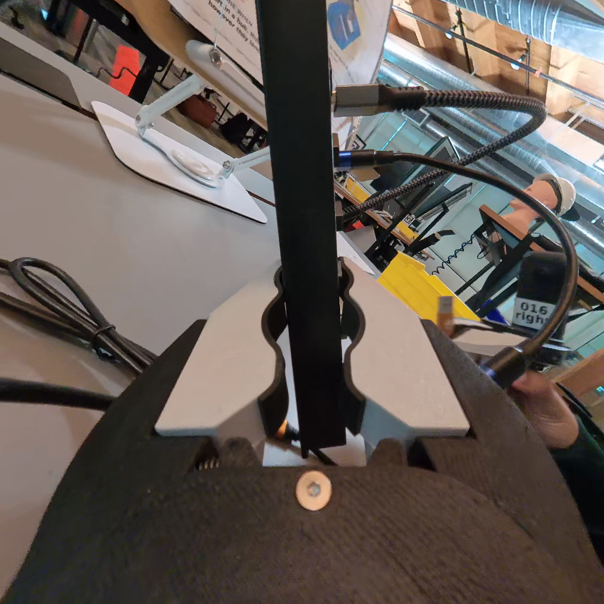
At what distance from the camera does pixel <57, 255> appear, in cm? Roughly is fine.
Approximately 19 centimeters.
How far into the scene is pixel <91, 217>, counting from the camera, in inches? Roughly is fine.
Approximately 9 inches.
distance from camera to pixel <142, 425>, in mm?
Approximately 67 millimeters.
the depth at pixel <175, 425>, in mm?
Approximately 67 millimeters.
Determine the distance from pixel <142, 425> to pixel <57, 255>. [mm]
Approximately 173 millimeters.
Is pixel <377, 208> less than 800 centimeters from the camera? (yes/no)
Yes.
